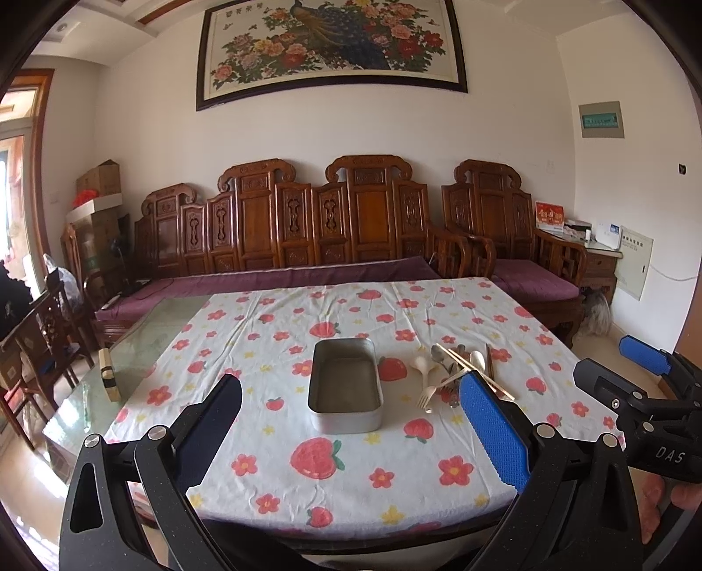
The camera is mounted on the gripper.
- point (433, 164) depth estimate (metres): 1.50
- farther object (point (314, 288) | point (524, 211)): point (524, 211)
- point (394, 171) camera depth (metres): 1.49
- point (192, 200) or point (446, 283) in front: point (446, 283)
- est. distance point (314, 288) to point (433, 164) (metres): 1.17
